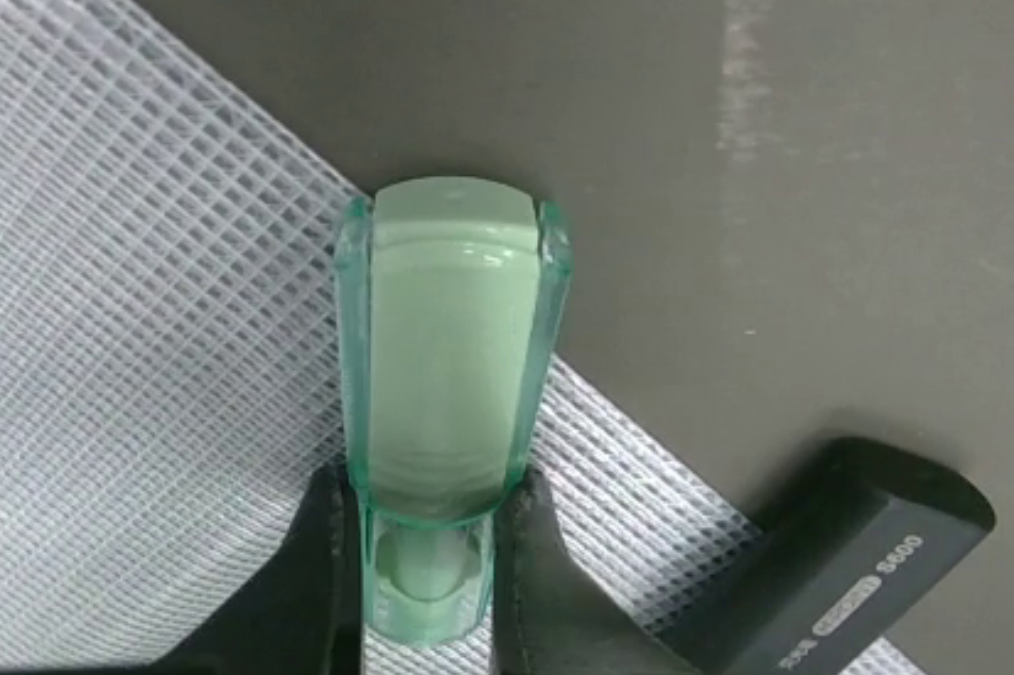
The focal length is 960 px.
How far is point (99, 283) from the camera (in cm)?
13.0
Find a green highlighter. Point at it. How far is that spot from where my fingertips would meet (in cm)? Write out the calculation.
Where the fingertips would meet: pixel (435, 498), depth ≈ 14.9 cm
Green highlighter: pixel (452, 263), depth ≈ 10.8 cm
Ahead = object depth - fingertip depth = 10.8 - 14.9 = -4.1 cm
Right of the fingertips ≈ 0.2 cm
Down from the fingertips ≈ -3.2 cm
Distance = sqrt(ahead^2 + right^2 + down^2) = sqrt((-4.1)^2 + 0.2^2 + (-3.2)^2) = 5.2 cm
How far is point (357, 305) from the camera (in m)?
0.115
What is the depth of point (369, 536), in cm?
13.9
